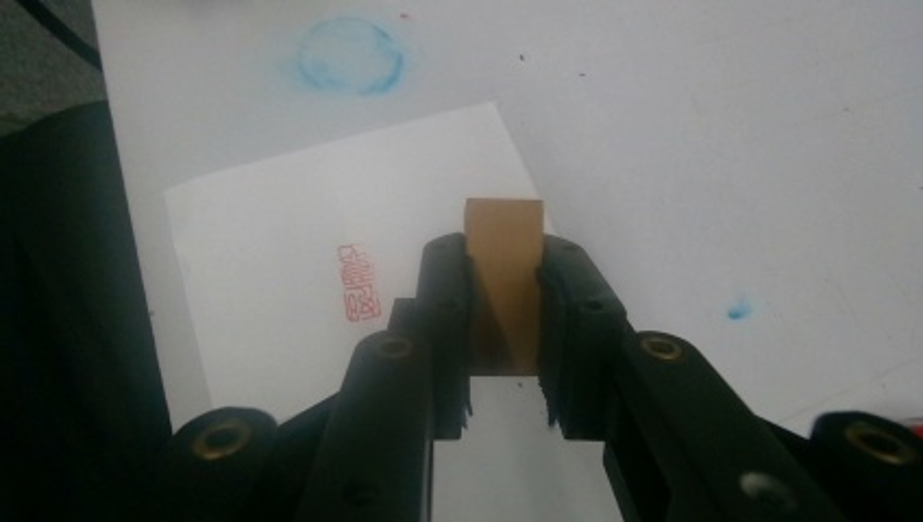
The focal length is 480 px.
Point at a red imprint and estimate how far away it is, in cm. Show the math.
Position in the image: (355, 286)
Opposite edges: (354, 244), (364, 319)
Apparent span = sqrt((364 - 354)**2 + (319 - 244)**2) = 76 px
Physical span ~ 3.1 cm
Distance = focal length * physical span / apparent span = 480 * 3.1 / 76 = 19.6 cm
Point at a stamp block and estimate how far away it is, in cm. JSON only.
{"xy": [503, 279], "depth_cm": 9.9}
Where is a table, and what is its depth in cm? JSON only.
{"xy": [708, 131], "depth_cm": 23.1}
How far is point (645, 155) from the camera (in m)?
0.222
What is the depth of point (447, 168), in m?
0.208
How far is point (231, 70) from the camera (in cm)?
21.3
